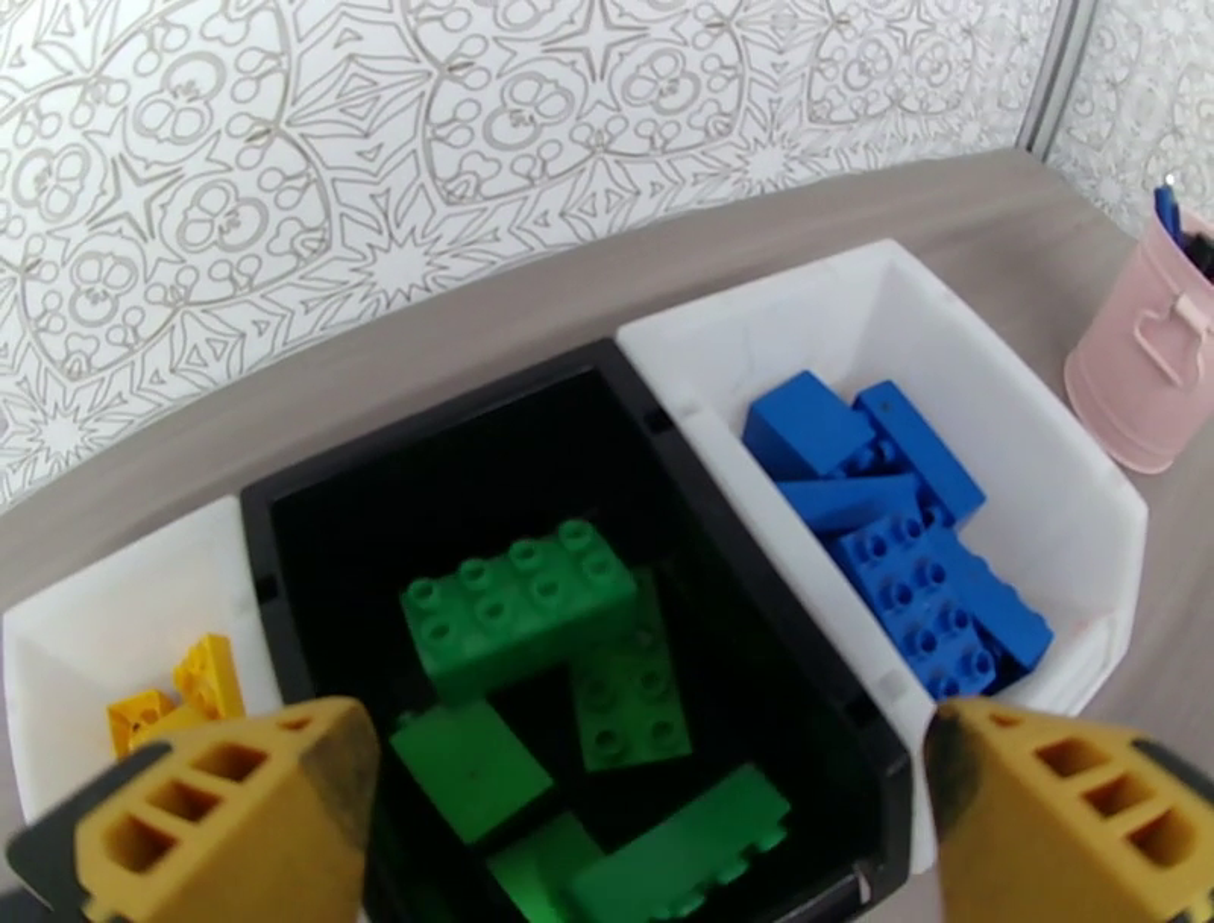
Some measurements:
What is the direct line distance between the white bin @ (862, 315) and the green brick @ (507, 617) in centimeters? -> About 16.9 cm apart.
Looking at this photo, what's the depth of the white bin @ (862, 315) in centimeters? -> Somewhere near 23.1 cm.
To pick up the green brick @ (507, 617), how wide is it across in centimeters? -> Maybe 3.5 cm.
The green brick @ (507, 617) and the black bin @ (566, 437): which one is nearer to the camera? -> I'd say the green brick.
